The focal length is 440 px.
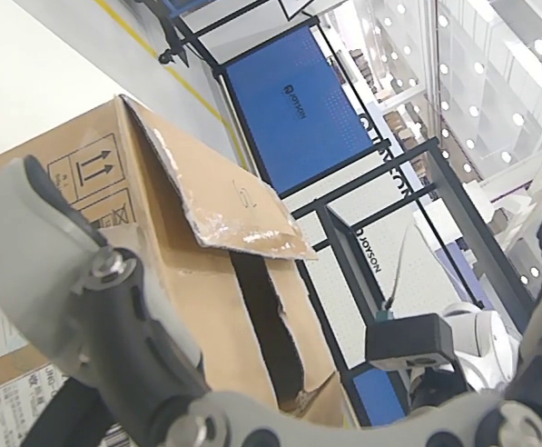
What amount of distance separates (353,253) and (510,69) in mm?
7465

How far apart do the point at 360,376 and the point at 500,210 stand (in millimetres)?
5506

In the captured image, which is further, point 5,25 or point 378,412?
point 378,412

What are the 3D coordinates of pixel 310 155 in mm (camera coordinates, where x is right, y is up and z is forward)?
(321, 565, 3673)

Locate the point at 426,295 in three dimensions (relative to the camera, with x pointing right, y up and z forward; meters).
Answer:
(1.111, -0.532, 3.124)

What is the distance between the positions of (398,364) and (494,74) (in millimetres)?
8212

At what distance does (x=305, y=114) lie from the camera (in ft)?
12.335

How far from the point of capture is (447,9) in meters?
6.664

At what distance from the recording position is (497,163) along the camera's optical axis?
7.654 m

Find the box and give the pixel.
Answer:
(100,213)

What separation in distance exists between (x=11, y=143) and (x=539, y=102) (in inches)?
341.73

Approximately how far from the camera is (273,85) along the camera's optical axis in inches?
154.79

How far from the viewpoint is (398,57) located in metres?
6.595

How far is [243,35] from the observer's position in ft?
13.006

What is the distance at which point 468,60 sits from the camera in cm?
702.0

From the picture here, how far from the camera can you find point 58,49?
568mm
